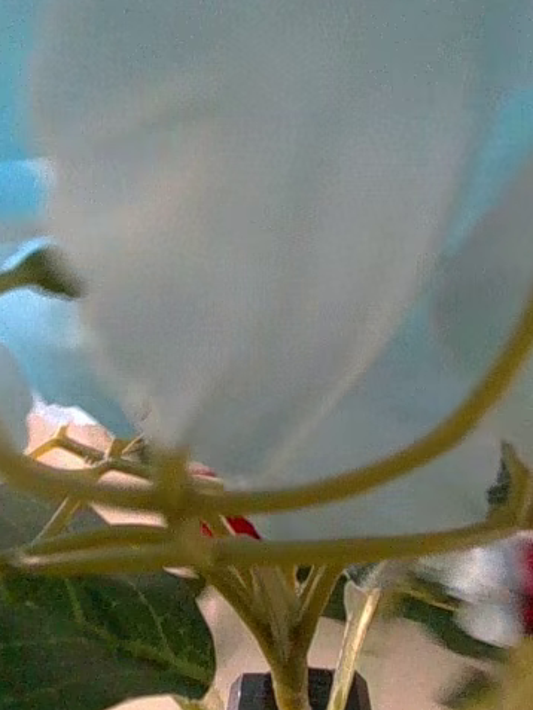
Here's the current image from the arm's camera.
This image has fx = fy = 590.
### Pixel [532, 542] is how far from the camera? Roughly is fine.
The camera sees pixel [532, 542] at a depth of 11 in.

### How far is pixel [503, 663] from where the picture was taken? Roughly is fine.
Looking through the camera, pixel [503, 663] is about 11 in away.

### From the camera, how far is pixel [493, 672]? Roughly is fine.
The depth of pixel [493, 672] is 11 in.

